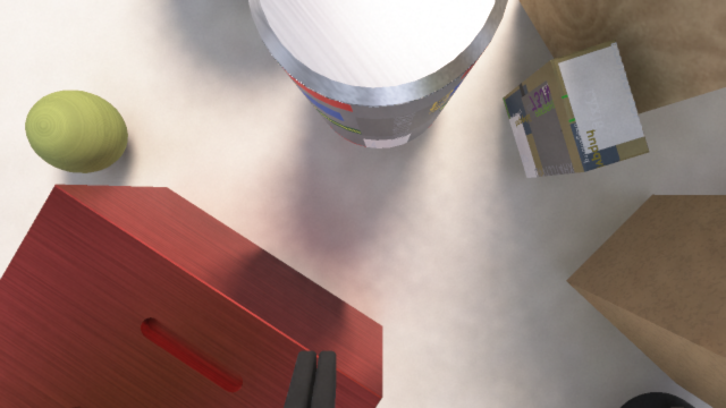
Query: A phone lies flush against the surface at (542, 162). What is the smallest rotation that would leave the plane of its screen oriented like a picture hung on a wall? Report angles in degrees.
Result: 0
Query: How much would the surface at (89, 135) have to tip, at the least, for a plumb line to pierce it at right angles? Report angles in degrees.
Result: 50
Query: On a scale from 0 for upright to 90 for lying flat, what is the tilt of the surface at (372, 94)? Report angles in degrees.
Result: 45
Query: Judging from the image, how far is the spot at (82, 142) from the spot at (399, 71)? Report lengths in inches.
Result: 7
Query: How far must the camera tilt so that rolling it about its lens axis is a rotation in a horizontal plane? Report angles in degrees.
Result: 4
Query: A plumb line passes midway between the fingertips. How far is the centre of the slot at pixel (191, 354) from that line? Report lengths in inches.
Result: 2
